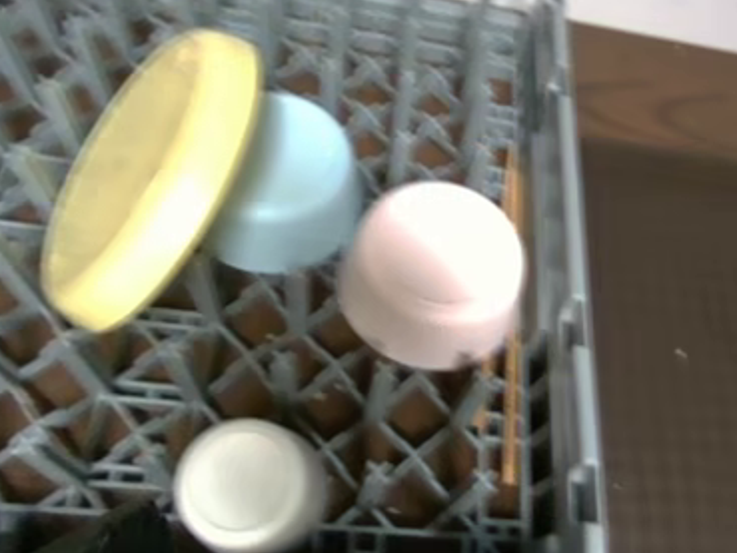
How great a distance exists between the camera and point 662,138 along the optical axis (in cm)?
55.9

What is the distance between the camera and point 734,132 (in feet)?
1.873

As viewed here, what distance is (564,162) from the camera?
0.408 meters

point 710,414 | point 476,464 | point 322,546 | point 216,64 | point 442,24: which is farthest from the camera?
point 442,24

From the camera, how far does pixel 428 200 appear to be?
15.29 inches

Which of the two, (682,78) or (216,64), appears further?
(682,78)

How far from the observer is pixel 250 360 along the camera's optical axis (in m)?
0.412

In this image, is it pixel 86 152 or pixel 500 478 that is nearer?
pixel 500 478

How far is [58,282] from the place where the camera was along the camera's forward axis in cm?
35.7

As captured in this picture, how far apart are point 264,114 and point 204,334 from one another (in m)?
0.141

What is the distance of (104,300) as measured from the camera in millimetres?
327

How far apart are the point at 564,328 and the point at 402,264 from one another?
0.333 ft

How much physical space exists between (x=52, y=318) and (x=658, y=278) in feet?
1.382

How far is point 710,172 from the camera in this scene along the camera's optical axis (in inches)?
21.01

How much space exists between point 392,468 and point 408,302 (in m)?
0.109

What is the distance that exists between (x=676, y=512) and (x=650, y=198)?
25.4 cm

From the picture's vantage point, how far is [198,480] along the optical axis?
0.293 metres

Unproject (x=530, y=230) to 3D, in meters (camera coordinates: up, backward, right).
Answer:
(0.033, -0.458, 0.117)

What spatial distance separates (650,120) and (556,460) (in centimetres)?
36.2

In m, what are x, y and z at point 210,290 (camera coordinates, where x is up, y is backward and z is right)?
(-0.009, -0.414, -0.095)

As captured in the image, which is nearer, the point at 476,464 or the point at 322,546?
the point at 322,546

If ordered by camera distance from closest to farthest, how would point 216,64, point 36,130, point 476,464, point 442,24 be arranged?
point 216,64
point 476,464
point 36,130
point 442,24

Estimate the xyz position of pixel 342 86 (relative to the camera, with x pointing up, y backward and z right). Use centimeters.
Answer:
(15.1, -53.4, -1.9)
